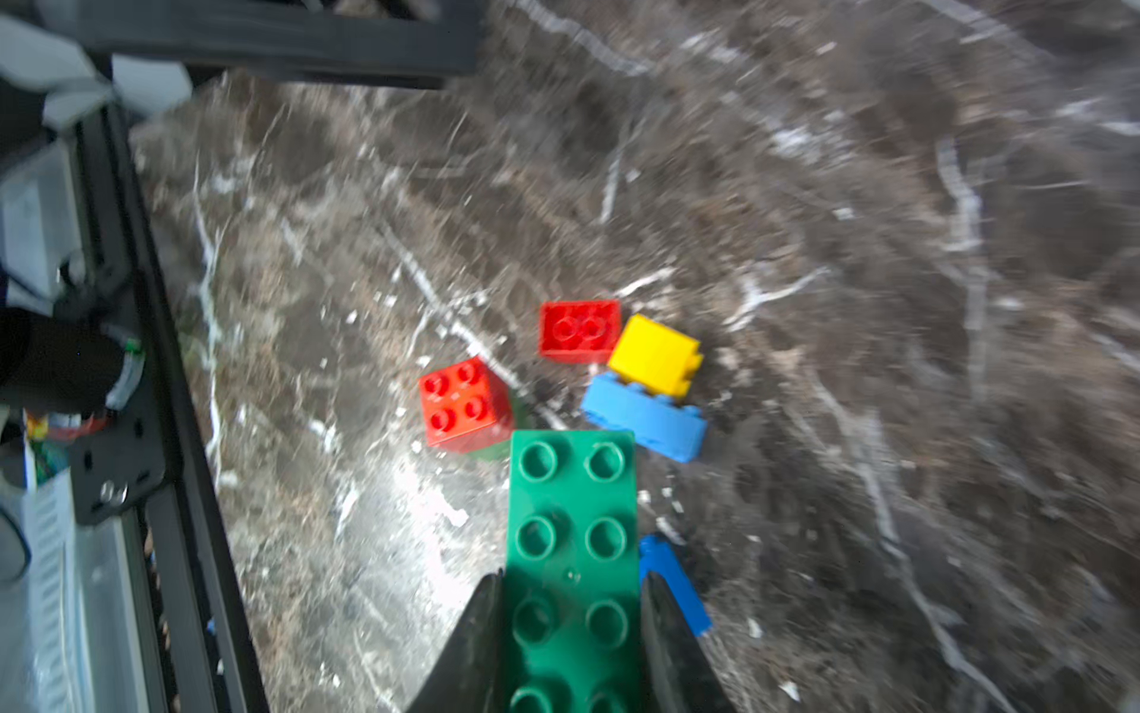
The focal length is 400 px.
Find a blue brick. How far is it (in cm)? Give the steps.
Location: (667, 426)
Edges: (586, 392), (702, 440)
Size in pixels = sqrt((702 - 586)**2 + (440 - 392)**2) = 126 px
Real size ~ 6.5 cm
Distance = focal length * real size / size in pixels = 400 * 6.5 / 126 = 20.6 cm
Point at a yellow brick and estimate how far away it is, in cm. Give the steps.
Location: (655, 357)
Edges: (618, 341), (693, 375)
Size in pixels = sqrt((693 - 618)**2 + (375 - 341)**2) = 82 px
Real size ~ 4.4 cm
Distance = focal length * real size / size in pixels = 400 * 4.4 / 82 = 21.5 cm
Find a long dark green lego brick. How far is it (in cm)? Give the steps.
Location: (572, 615)
Edges: (505, 571), (637, 571)
Size in pixels = 637 - 505 = 132 px
Real size ~ 3.0 cm
Distance = focal length * real size / size in pixels = 400 * 3.0 / 132 = 9.1 cm
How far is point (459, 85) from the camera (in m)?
0.35
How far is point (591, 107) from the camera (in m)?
0.32
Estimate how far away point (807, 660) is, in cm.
20.0
